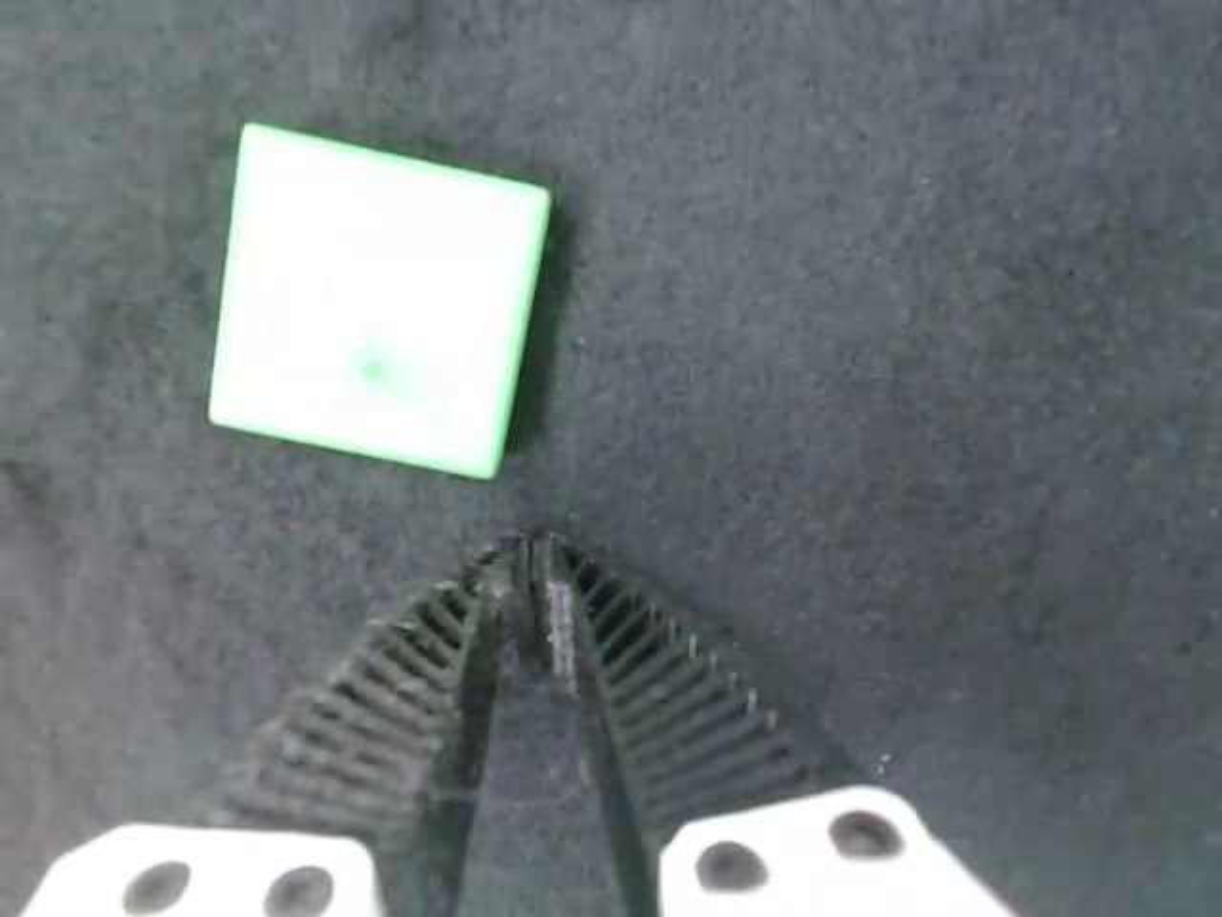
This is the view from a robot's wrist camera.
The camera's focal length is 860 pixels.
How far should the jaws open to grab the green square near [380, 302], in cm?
3.6cm
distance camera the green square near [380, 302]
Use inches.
4.1in
